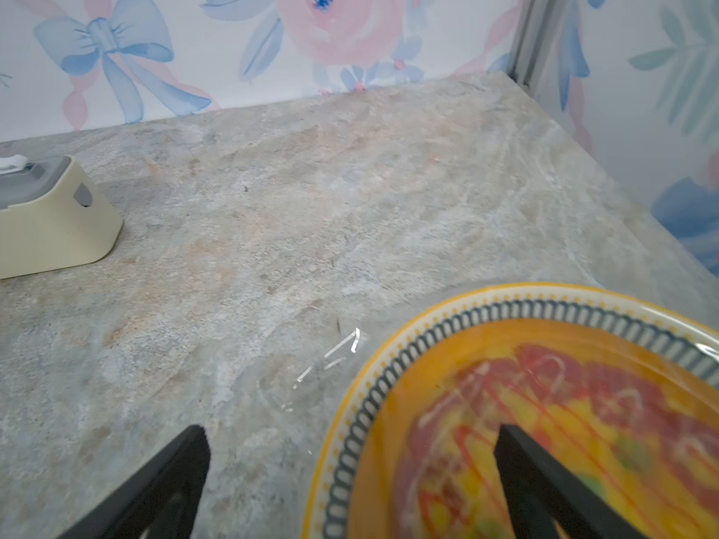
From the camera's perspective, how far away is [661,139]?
26.5 centimetres

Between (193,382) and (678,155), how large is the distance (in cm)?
40.0

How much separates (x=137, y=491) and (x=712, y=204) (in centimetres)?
37.8

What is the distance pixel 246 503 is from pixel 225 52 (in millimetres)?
438

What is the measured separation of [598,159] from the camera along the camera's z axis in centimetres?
32.5

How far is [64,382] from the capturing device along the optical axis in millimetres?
179

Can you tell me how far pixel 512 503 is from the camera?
0.283 ft

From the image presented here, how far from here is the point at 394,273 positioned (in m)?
0.215

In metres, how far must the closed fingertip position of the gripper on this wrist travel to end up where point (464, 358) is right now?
0.071

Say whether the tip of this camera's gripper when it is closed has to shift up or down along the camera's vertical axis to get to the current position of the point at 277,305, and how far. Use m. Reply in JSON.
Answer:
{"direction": "up", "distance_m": 0.028}

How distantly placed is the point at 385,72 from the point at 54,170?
1.219 ft

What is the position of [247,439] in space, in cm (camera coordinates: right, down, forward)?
(-5.7, 8.2, 15.5)

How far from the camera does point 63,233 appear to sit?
211 millimetres

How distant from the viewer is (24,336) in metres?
0.200

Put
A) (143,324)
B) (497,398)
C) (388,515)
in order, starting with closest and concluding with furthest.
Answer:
(388,515)
(497,398)
(143,324)

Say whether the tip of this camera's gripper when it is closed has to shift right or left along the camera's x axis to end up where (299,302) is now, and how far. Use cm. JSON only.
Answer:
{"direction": "left", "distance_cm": 4.0}

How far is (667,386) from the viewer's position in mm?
129

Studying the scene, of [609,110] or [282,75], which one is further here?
[282,75]

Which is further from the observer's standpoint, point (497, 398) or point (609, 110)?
point (609, 110)

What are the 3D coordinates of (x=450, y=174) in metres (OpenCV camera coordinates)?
(0.084, -0.083, 0.281)

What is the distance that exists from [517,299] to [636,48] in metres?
0.294

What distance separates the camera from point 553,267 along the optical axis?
21.0 cm

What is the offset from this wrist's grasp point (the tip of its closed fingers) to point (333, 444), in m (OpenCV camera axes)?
(-0.010, 0.013, 0.022)

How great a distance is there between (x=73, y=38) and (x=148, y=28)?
0.085 m

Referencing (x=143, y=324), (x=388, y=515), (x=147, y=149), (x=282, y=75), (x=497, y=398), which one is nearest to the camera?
(x=388, y=515)

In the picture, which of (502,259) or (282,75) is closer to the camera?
(502,259)

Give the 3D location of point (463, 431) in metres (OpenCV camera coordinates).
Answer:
(0.045, 0.066, 0.131)
